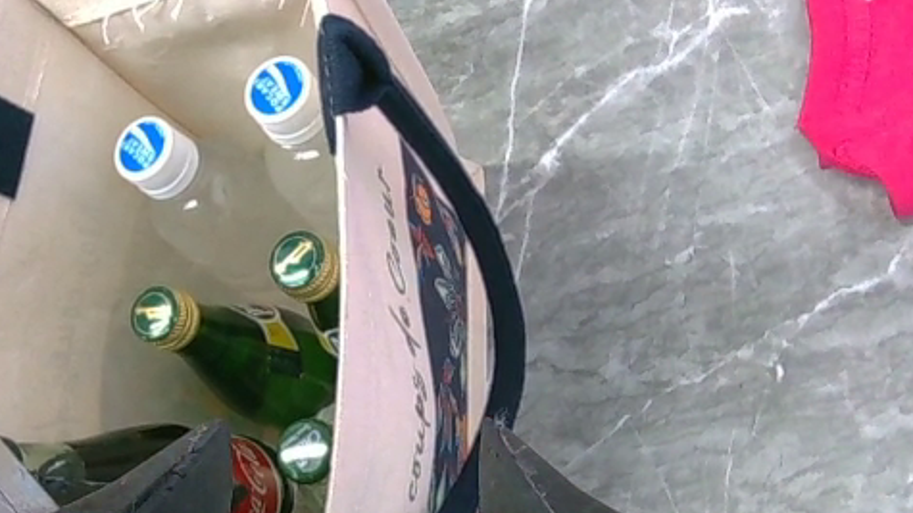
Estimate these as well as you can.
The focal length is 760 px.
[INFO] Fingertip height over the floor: 315 millimetres
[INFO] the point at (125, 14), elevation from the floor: 230 millimetres
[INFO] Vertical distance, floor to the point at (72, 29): 231 millimetres
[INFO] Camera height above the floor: 454 millimetres
